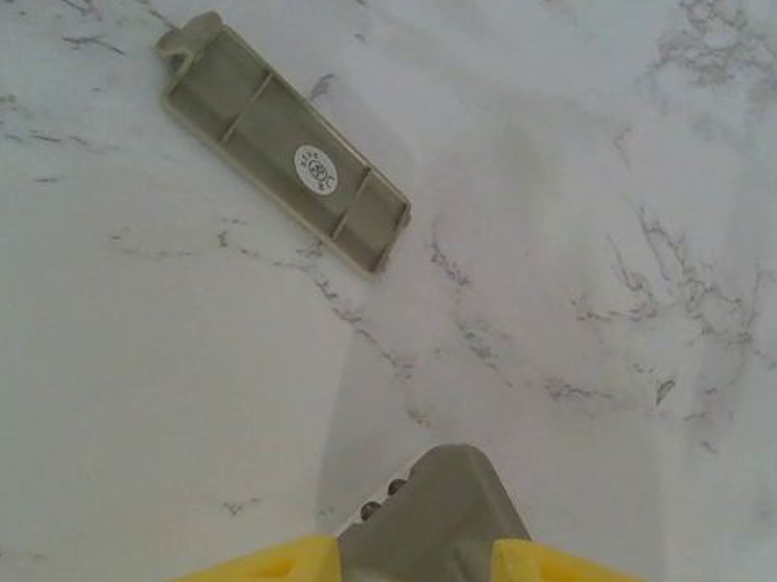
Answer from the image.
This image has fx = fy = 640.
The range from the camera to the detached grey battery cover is 13 cm.
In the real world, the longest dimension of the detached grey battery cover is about 6 cm.
